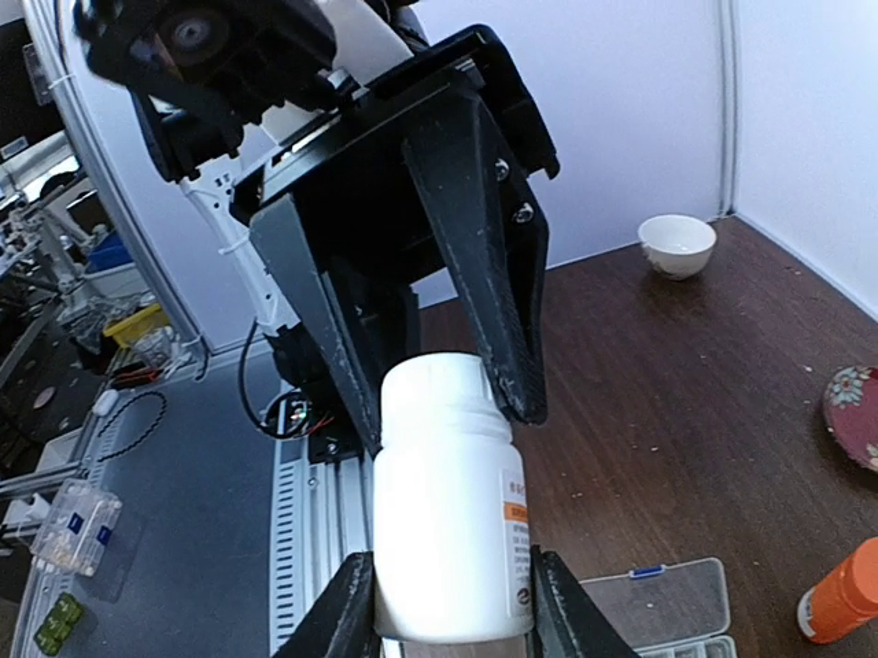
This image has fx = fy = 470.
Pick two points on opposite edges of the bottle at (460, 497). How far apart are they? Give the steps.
Physical size ≈ 3.1 cm
Endpoints: (374, 499), (525, 496)
Apparent size = √((525 − 374)² + (499 − 496)²) = 151 px
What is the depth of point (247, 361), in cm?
71.1
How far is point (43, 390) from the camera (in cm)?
244.0
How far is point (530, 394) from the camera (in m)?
0.102
